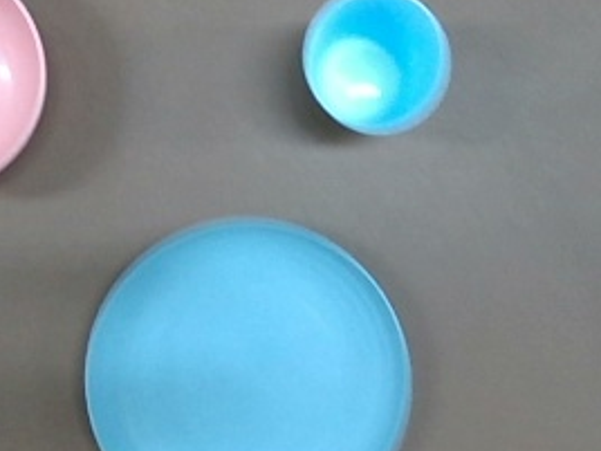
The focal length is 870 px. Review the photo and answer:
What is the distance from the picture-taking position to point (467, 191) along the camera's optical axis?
1.807ft

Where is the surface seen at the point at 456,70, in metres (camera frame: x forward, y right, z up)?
(0.548, 0.097, 0.096)

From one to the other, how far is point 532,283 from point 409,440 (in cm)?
12.7

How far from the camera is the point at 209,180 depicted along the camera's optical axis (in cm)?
54.5

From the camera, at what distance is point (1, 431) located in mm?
543

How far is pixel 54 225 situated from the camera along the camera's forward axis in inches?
21.32

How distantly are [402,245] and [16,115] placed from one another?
250 mm

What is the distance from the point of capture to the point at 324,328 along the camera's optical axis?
54.8 centimetres

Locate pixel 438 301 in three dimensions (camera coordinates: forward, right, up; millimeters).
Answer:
(552, 87, -49)

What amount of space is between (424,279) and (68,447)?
25.1cm

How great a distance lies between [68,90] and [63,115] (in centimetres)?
1.6

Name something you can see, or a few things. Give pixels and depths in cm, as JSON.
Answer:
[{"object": "blue plate", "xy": [250, 380], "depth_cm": 54.7}]

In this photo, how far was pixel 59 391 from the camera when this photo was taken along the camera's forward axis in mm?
545

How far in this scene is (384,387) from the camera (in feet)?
1.797

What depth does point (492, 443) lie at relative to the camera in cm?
55.6
